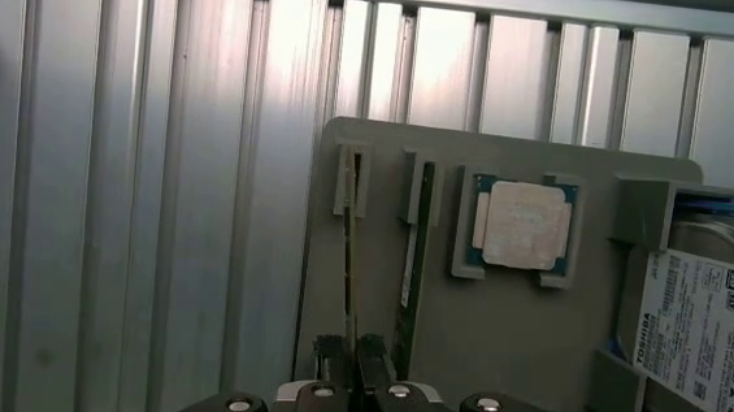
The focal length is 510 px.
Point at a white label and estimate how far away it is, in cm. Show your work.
Position in the image: (687, 329)
Endpoints: (685, 254), (685, 398)
Size in the image = 398 − 254 = 144 px
Actual size ≈ 6.2 cm
Distance from the camera = focal length × actual size ÷ size in the image = 510 × 6.2 ÷ 144 = 22.0 cm
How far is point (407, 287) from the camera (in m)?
0.260
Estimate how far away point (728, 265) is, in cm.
20.3
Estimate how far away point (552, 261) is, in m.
0.259
